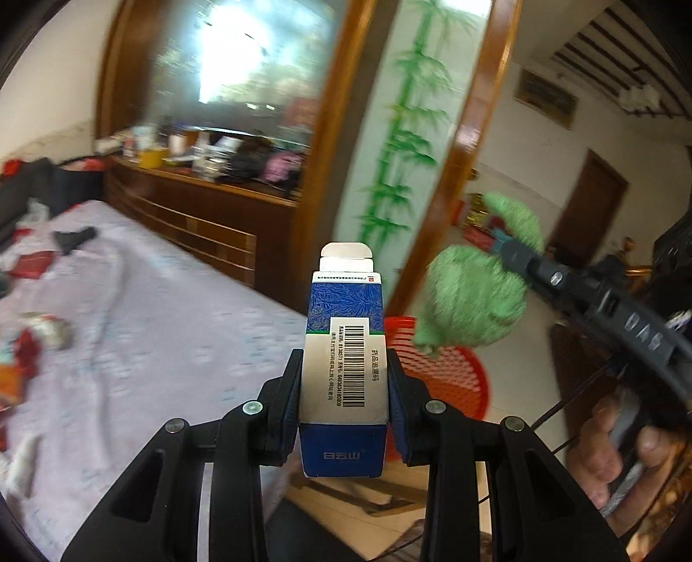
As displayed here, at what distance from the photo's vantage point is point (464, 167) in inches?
15.10

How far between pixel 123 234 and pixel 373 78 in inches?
26.41

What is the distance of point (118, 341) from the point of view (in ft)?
0.88

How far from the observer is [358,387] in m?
0.10

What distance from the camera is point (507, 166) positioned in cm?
299.1

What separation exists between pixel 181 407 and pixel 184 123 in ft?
2.88

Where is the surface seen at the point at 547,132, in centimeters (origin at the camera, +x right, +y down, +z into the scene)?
(290.2, -220.9, 244.1)

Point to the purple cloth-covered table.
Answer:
(173, 329)

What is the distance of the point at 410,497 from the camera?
43.7cm

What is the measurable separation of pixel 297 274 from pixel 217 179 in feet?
1.02

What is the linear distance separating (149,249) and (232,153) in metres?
0.32

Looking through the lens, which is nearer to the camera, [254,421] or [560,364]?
[254,421]

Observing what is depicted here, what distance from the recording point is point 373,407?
0.308ft

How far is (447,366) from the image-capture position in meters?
0.40

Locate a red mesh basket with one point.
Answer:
[450,372]

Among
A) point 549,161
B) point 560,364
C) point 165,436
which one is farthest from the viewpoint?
point 549,161

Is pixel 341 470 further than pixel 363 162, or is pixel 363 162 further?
pixel 363 162

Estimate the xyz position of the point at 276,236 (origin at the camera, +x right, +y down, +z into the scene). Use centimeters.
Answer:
(-16.0, -12.2, 60.9)

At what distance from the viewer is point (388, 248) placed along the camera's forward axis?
675mm
